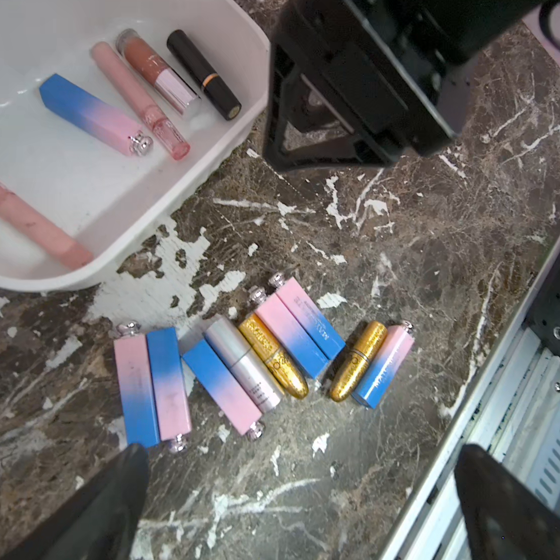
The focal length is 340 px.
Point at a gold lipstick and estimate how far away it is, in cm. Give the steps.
Position in the image: (365, 348)
Edges: (334, 400), (380, 323)
Size in pixels = √((380 - 334)² + (400 - 323)²) = 90 px
Physical size ≈ 7.3 cm
Distance from the camera = focal length × physical size / size in pixels = 340 × 7.3 / 90 = 27.6 cm
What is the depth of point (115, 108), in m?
0.278
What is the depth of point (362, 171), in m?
0.346
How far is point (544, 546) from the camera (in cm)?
6.3
